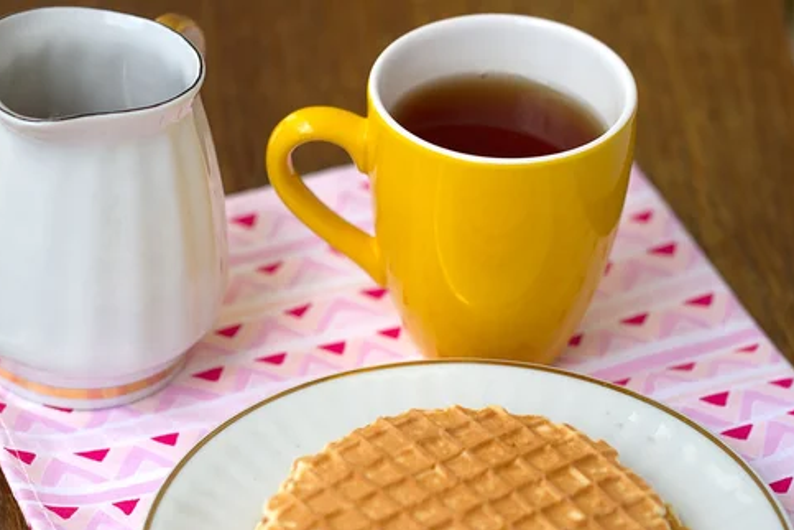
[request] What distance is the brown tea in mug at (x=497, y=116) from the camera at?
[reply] 618 mm
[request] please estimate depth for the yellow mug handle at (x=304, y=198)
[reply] 620 mm
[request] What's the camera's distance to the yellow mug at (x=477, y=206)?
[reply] 572 mm
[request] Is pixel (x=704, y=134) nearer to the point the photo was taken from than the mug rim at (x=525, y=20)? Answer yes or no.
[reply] no
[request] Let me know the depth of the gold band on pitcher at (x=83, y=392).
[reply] 595 mm
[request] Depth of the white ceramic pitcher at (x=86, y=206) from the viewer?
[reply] 553 mm
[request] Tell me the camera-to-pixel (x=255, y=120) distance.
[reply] 722 mm
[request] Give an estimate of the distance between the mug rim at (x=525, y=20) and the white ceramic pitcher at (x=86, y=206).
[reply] 163 mm
